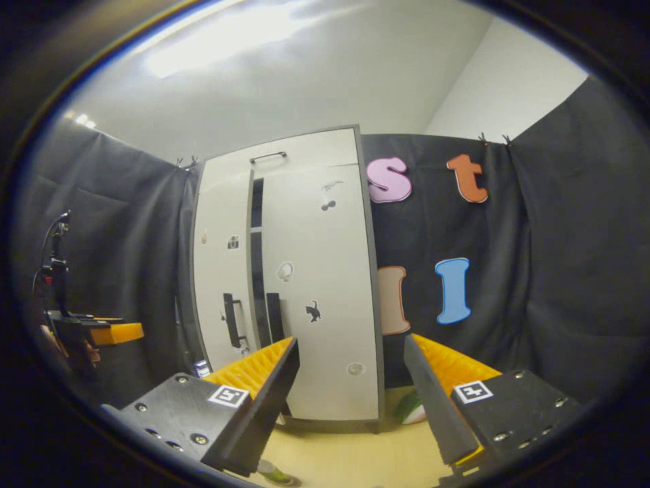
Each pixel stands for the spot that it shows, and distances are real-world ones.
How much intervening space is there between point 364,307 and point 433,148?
0.90 meters

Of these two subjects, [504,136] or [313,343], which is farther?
[504,136]

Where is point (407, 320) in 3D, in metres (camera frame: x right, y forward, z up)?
(0.330, 0.784, -0.352)

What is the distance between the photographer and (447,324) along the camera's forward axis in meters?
0.76

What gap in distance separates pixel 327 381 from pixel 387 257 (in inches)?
21.92

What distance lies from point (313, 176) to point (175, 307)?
949 mm

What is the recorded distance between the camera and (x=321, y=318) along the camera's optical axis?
0.47 meters

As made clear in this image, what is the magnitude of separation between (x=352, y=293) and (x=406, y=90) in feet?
7.25

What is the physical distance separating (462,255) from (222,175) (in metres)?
0.95

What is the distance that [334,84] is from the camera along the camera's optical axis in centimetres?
149.5

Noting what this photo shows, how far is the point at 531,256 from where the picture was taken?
26.15 inches

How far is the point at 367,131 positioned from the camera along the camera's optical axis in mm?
2202

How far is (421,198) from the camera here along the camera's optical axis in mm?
823

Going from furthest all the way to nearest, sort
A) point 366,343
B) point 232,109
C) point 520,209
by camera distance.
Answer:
point 232,109 > point 520,209 > point 366,343

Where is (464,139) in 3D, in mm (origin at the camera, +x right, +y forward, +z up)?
(710, 843, 633)

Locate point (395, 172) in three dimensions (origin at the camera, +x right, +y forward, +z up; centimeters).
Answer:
(29.5, 85.6, 35.3)

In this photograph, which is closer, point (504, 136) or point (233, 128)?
point (504, 136)

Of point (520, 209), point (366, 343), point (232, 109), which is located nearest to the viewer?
point (366, 343)

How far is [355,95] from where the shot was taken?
1638 mm

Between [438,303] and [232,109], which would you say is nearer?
[438,303]

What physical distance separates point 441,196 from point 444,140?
1.251ft

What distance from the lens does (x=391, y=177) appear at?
33.61 inches

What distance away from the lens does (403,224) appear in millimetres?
822
